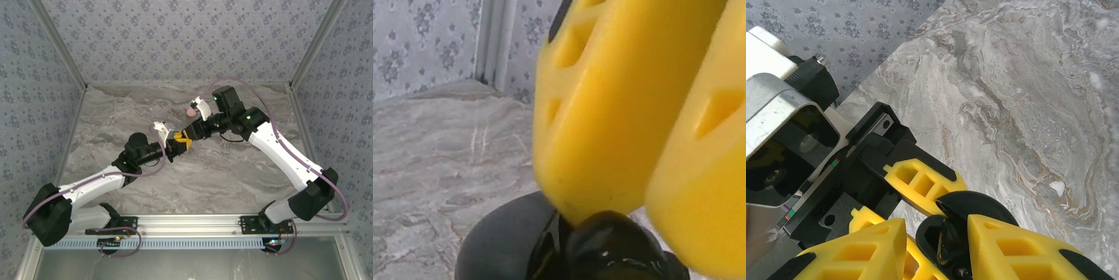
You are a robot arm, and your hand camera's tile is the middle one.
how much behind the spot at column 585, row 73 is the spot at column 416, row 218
413 millimetres
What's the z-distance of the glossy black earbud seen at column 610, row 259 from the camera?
69 millimetres
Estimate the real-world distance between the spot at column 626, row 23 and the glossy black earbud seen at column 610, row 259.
39 millimetres
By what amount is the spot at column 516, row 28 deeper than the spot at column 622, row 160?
772 millimetres
